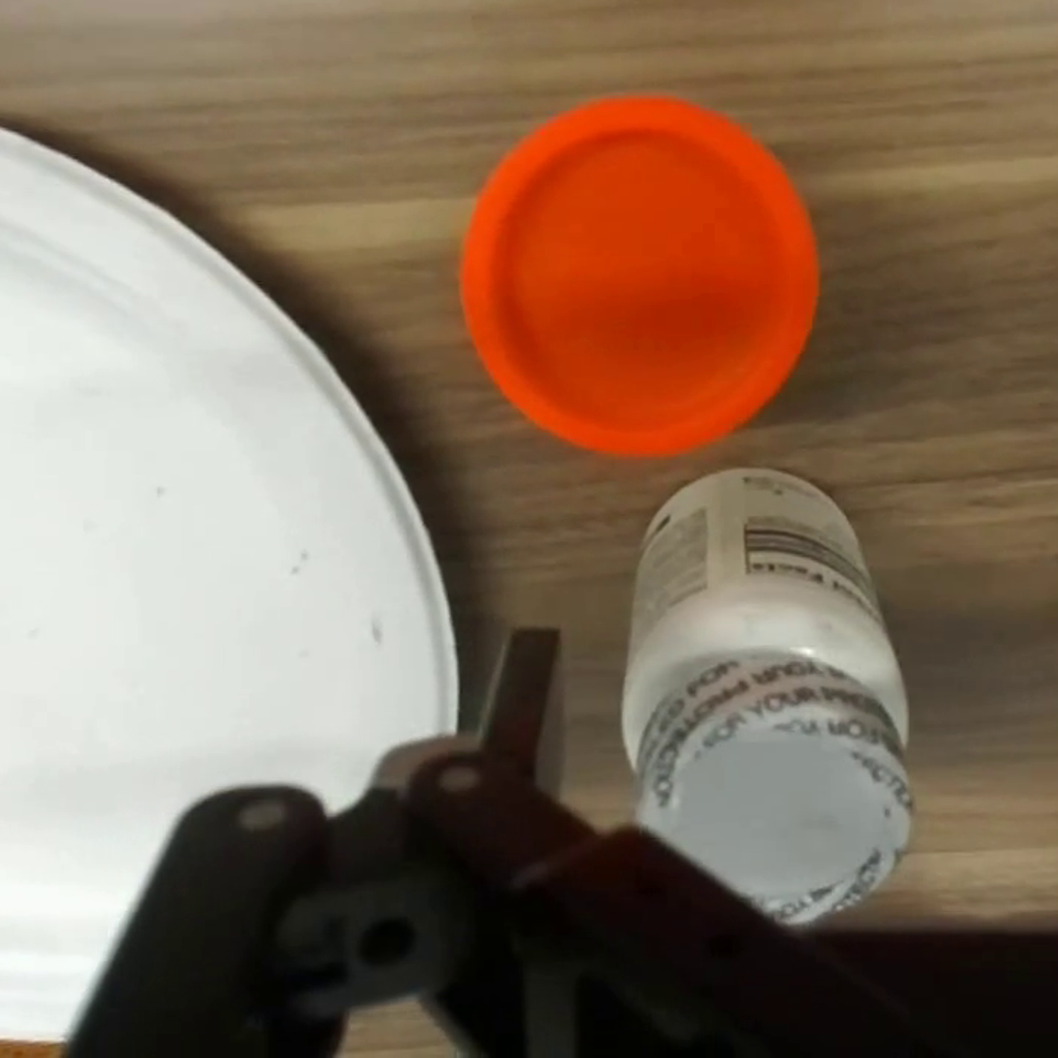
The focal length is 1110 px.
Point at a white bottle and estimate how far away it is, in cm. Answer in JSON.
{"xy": [767, 721], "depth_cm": 15.4}
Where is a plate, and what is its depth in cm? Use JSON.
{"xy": [58, 597], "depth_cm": 24.6}
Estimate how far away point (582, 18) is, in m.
0.196
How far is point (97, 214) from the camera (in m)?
0.199
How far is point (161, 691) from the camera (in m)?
0.254
